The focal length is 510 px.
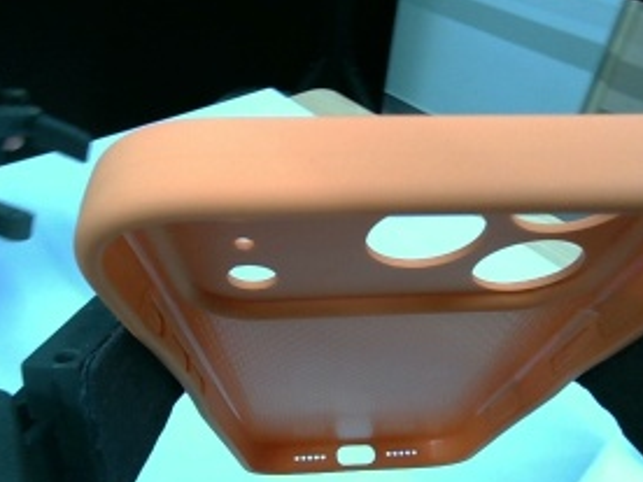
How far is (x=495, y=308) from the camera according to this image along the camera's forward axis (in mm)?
74

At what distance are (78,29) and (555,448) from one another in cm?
109.0

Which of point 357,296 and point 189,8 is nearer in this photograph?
point 357,296

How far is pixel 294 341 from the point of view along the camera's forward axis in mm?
82

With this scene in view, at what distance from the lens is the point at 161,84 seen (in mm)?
1211

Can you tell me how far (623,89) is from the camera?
1331 millimetres

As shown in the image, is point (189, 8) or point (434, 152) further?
point (189, 8)

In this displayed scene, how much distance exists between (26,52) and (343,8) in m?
0.831

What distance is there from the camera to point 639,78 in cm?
128.7

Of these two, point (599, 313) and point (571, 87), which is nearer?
point (599, 313)

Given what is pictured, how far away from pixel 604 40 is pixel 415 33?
0.627 meters

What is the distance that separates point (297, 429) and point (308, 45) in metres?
1.446

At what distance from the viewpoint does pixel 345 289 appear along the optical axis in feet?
0.236

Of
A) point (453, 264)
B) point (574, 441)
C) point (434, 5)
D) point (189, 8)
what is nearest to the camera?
point (453, 264)

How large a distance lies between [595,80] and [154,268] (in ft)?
5.184

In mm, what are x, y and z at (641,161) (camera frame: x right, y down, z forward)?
(31, -8, 47)

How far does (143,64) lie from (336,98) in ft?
1.994

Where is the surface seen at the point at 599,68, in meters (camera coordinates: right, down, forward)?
(0.751, -0.465, 1.346)

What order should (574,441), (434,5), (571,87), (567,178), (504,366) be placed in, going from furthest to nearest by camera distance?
(434,5) > (571,87) > (574,441) > (504,366) > (567,178)

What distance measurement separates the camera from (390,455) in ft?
0.549

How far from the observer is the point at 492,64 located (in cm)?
155.9

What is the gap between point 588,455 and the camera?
1.054 ft

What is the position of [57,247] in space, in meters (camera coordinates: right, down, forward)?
(-0.235, 0.006, 0.457)
